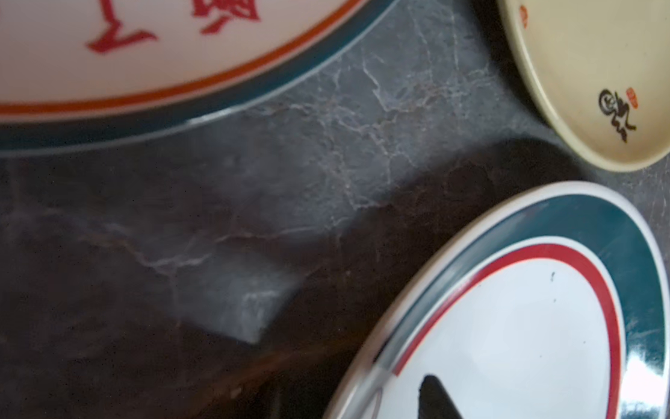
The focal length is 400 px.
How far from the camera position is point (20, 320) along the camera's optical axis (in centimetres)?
7.5

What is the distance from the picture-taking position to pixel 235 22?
0.229 ft

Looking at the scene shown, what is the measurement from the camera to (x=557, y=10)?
124mm

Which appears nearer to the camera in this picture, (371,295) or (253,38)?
(253,38)

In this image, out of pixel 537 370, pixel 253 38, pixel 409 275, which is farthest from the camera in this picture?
pixel 537 370

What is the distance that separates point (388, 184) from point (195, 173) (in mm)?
49

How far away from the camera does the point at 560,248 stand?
0.13m

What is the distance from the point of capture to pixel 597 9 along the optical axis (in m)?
0.14

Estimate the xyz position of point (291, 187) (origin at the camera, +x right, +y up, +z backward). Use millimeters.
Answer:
(-10, 5, -95)

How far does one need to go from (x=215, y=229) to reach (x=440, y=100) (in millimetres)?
68

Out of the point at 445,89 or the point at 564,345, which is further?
the point at 564,345

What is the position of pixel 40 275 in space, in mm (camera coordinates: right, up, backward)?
(-52, -10, -75)

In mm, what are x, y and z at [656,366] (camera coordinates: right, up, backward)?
(139, -62, -175)

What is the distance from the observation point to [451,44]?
109mm

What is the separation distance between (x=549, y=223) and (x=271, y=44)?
0.10 m

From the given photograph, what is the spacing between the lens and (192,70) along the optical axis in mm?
66

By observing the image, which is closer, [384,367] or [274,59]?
[274,59]

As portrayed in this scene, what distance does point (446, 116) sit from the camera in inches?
4.46

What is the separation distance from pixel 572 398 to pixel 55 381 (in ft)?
0.57

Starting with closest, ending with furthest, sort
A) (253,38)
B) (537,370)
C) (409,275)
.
(253,38)
(409,275)
(537,370)

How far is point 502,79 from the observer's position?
0.12 m

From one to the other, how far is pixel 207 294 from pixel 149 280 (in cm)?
1.2
